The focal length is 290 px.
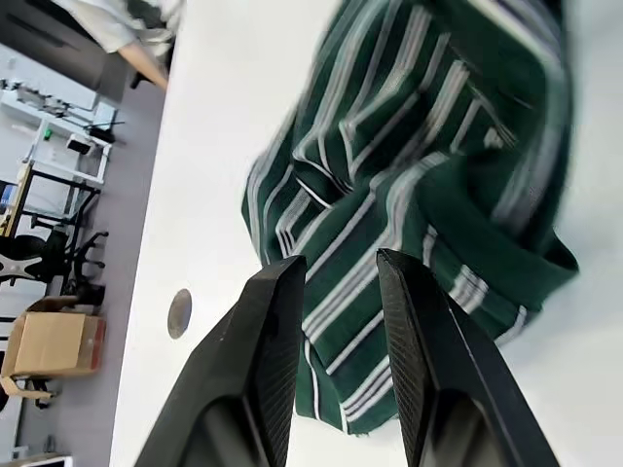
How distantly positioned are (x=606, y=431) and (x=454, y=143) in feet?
0.448

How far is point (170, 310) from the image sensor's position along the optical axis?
366 millimetres

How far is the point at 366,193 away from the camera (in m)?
0.162

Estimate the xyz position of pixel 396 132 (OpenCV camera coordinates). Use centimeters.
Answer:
(4.5, -6.7, 17.0)

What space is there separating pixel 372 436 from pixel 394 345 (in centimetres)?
12.3

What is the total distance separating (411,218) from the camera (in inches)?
5.07

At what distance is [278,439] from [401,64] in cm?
19.1

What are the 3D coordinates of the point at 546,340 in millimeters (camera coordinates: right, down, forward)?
(95, 38, 123)

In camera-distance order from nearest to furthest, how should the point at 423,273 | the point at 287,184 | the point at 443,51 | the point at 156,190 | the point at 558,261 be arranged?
the point at 423,273
the point at 558,261
the point at 443,51
the point at 287,184
the point at 156,190

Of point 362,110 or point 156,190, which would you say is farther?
point 156,190

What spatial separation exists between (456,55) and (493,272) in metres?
0.114

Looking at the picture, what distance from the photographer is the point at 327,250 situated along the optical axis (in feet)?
0.550

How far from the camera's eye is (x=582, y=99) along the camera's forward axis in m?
0.133

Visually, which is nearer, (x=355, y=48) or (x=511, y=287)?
(x=511, y=287)

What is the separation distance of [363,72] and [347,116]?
0.028 m

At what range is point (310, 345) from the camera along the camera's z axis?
0.171 m

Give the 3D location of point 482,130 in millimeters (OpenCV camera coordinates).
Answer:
(78, -57, 141)

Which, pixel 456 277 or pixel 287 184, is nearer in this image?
pixel 456 277

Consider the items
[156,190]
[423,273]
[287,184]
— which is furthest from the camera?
[156,190]

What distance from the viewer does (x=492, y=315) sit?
117mm

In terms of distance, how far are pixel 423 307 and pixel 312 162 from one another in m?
0.160

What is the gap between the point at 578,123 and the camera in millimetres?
132

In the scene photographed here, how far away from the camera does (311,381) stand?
0.577 ft
